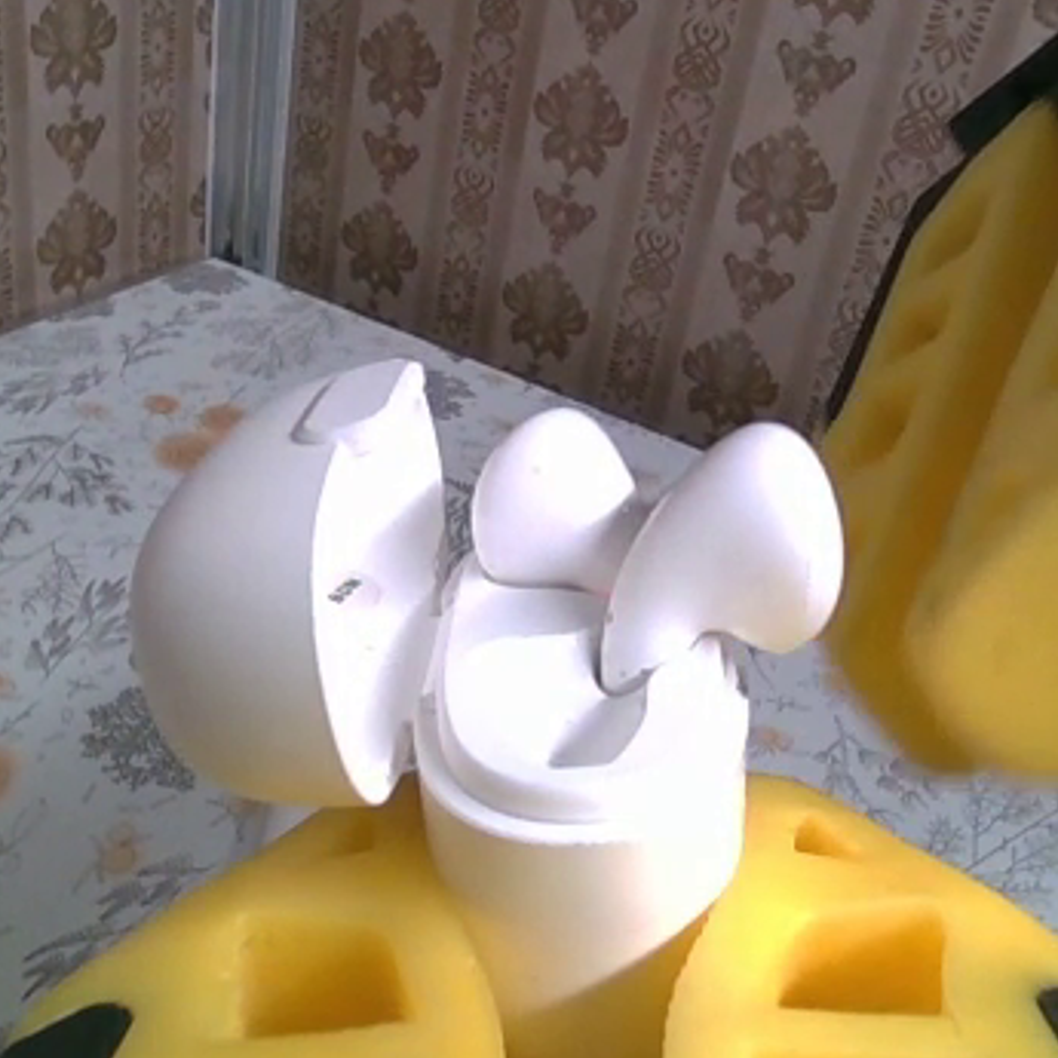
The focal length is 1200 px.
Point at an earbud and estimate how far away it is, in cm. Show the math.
Location: (737, 556)
Edges: (619, 576), (839, 520)
Apparent size = sqrt((839 - 619)^2 + (576 - 520)^2) = 227 px
Actual size ≈ 1.5 cm
Distance = focal length * actual size / apparent size = 1200 * 1.5 / 227 = 7.9 cm
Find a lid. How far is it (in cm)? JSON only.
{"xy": [286, 571], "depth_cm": 6.5}
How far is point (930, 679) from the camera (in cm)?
8.4
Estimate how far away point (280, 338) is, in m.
0.783
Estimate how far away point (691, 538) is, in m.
0.077
